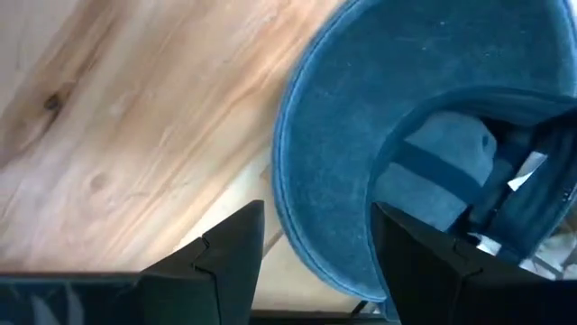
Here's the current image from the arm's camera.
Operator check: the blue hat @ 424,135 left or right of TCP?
Right
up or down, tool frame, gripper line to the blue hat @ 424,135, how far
Up by 0.9 centimeters
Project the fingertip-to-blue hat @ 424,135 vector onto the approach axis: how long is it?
8.8 centimeters
